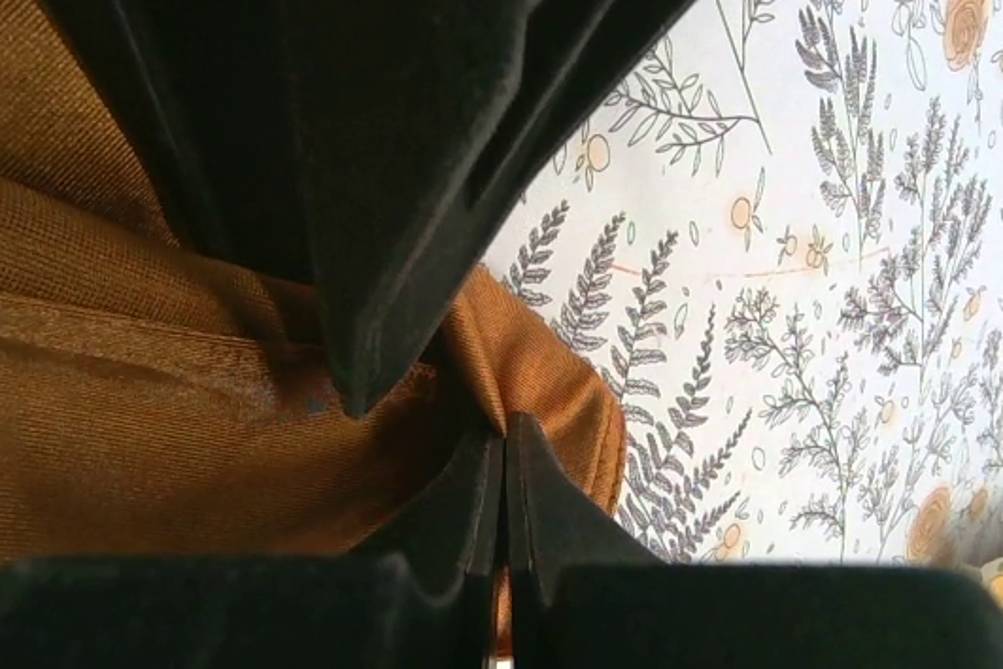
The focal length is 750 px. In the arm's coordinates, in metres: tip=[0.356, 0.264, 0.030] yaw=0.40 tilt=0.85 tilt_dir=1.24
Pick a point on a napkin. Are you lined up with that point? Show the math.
Napkin: at (97, 422)
Where the gripper would land if lowered vertically: (472, 412)
Error right in the picture ≈ -0.070 m
Error up in the picture ≈ 0.017 m
Picture right, in the arm's axes = (cos(yaw), sin(yaw)) = (cos(0.40), sin(0.40)) = (0.921, 0.389)
Picture up, in the arm's axes = (-sin(yaw), cos(yaw)) = (-0.389, 0.921)
Move = error right × picture right + error up × picture up = -0.070 × (0.921, 0.389) + 0.017 × (-0.389, 0.921) = (-0.071, -0.012) m
Target = tip + move = (0.356, 0.264) + (-0.071, -0.012) = (0.285, 0.252) m
Distance to move = √((-0.071)² + (-0.012)²) = 0.072 m
Lined up (within 0.02 m)? 0.072 ≥ 0.02, so no
